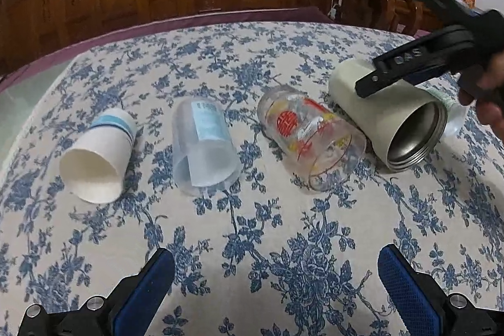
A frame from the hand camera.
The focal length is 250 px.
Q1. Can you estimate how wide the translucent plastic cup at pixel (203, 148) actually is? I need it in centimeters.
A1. 5.2 centimeters

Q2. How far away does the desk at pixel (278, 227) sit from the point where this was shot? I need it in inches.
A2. 8.3 inches

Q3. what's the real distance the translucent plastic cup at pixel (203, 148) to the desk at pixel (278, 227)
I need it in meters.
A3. 0.089 meters

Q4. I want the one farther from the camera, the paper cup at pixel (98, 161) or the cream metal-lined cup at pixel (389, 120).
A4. the cream metal-lined cup

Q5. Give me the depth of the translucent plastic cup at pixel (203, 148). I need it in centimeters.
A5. 19.4 centimeters

